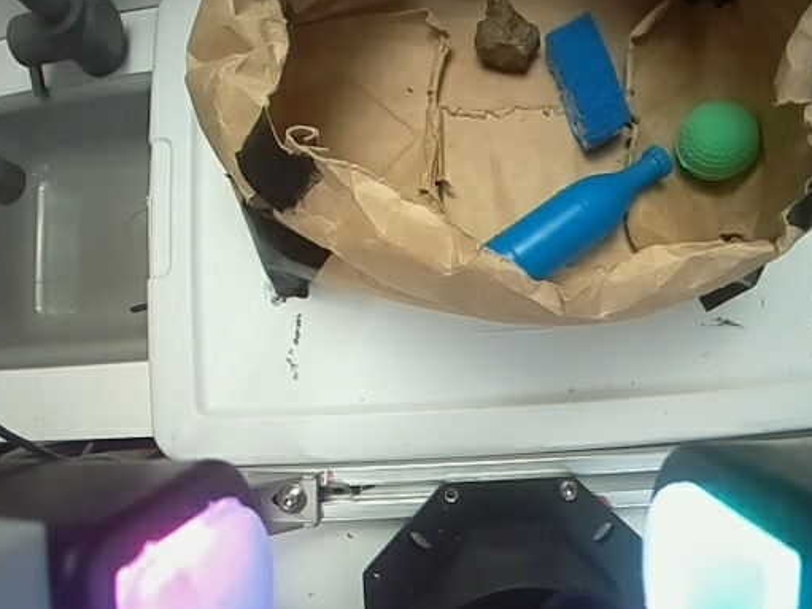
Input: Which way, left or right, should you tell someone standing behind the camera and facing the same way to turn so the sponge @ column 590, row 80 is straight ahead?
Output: Right
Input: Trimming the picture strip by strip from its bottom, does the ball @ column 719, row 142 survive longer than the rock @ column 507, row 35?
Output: No
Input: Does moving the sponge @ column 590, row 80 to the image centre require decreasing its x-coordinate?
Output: Yes
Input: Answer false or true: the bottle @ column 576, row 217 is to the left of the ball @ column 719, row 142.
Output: True
